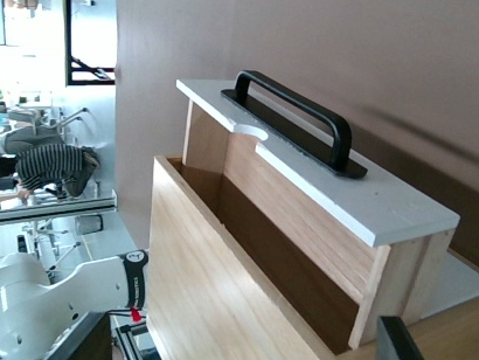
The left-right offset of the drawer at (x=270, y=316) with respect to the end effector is 7 mm right.
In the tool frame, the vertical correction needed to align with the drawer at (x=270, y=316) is 75 mm down.
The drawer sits 334 mm from the camera.
